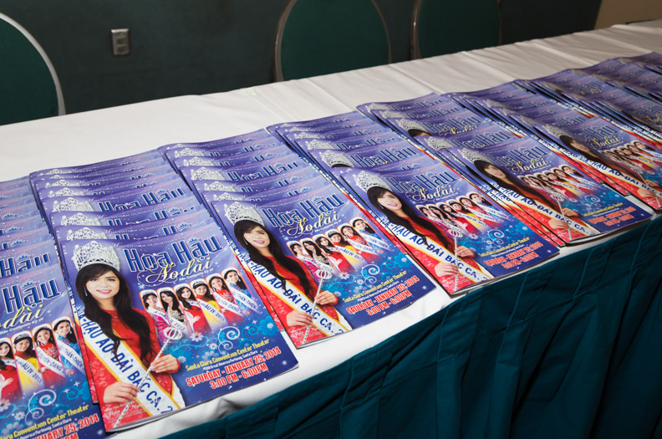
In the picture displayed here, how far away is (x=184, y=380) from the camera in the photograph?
478mm

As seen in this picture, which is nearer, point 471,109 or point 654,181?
point 654,181

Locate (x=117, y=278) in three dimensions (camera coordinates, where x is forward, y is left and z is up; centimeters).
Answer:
(57, 23, -6)

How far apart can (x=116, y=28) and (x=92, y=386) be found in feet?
5.39

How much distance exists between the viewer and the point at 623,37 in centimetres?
156

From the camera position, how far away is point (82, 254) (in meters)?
0.59

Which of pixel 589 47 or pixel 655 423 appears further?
pixel 589 47

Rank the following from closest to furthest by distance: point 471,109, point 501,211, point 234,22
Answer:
point 501,211, point 471,109, point 234,22

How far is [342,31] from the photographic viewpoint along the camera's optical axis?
5.00 feet

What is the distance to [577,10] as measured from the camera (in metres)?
3.05

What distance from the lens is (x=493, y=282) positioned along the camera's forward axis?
2.04 ft

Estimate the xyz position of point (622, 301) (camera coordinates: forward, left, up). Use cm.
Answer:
(78, -43, -12)

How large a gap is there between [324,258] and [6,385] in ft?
1.12

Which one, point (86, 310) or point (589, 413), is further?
point (589, 413)

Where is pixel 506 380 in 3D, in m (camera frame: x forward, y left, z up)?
(0.69, -0.23, -0.21)

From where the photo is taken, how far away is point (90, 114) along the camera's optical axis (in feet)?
3.14

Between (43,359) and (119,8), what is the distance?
160 cm

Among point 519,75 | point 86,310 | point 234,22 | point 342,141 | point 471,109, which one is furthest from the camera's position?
point 234,22

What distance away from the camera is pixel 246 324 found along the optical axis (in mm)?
535

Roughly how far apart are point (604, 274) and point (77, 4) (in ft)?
5.62

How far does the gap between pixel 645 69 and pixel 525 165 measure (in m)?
0.70

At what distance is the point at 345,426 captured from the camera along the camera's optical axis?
588 mm

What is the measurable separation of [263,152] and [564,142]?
1.70 feet
